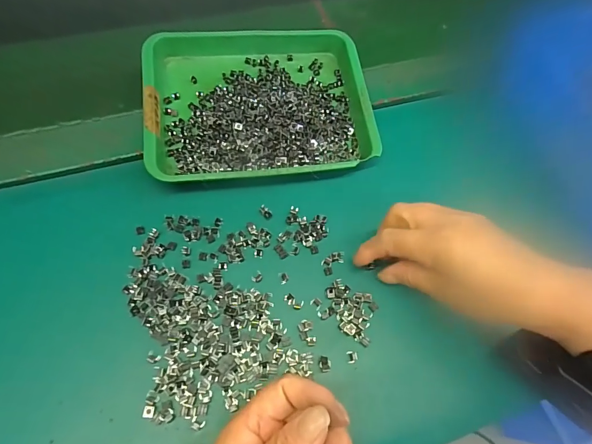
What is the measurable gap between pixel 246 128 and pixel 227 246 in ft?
0.382

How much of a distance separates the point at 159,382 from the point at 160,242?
110 mm

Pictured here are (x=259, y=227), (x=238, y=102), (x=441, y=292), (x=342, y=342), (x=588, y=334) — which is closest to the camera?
(x=588, y=334)

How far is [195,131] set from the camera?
0.341 m

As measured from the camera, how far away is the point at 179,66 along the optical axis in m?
0.371

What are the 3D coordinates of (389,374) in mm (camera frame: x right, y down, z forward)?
(70, 115, 270)

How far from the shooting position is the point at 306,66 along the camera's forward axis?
389 mm

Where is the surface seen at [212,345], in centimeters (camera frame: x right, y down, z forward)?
(-6.2, 9.2, 26.6)

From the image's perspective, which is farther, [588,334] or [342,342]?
[342,342]

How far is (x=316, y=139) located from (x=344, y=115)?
0.047m

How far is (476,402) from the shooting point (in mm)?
256

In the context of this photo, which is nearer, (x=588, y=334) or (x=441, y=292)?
(x=588, y=334)

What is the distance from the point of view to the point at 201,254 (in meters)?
0.300

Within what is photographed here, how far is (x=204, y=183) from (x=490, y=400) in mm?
280

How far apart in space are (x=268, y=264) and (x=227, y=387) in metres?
0.098

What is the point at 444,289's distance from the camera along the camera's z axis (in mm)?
249

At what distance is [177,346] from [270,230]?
117 millimetres

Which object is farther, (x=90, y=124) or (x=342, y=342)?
(x=90, y=124)

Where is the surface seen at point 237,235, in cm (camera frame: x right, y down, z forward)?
(-5.1, 1.2, 30.9)

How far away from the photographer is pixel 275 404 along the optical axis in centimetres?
21.1

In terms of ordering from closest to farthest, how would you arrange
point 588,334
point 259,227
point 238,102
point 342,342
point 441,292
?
point 588,334
point 441,292
point 342,342
point 259,227
point 238,102

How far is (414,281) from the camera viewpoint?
269 mm

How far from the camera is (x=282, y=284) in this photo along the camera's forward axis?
293 mm
